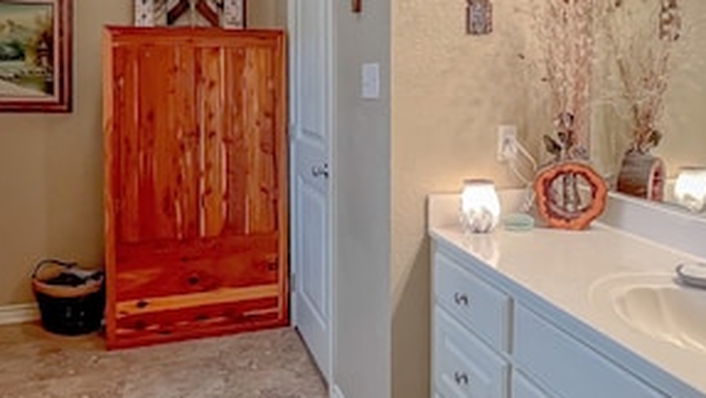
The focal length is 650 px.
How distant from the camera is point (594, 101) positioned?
2.00 metres

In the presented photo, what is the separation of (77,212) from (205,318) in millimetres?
948

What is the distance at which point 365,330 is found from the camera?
2.34 metres

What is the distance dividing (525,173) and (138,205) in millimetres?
2012

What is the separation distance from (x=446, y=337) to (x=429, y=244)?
0.92 feet

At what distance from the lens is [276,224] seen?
3523 mm

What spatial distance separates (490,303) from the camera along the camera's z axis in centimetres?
168

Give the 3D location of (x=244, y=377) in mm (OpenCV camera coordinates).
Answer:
(-456, 759, 3060)

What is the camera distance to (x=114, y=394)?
295 centimetres

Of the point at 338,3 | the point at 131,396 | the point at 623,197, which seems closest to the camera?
the point at 623,197

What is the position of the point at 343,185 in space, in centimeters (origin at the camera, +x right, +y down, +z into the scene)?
(-3, -6, 253)

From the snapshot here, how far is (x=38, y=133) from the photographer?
360cm

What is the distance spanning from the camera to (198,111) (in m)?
3.32

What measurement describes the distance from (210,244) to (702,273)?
8.21ft

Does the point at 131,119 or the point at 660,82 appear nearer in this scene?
the point at 660,82

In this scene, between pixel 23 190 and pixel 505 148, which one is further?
pixel 23 190

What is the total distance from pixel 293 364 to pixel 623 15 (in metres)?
2.13

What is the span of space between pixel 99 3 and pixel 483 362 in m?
2.91

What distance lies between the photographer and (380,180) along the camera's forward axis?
6.85 ft

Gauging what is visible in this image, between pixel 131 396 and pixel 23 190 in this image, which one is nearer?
pixel 131 396

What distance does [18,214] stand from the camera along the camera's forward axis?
365 centimetres

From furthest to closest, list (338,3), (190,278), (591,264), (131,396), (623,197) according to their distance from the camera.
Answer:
1. (190,278)
2. (131,396)
3. (338,3)
4. (623,197)
5. (591,264)

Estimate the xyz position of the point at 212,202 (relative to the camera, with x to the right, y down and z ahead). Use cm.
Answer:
(-69, 0, 342)
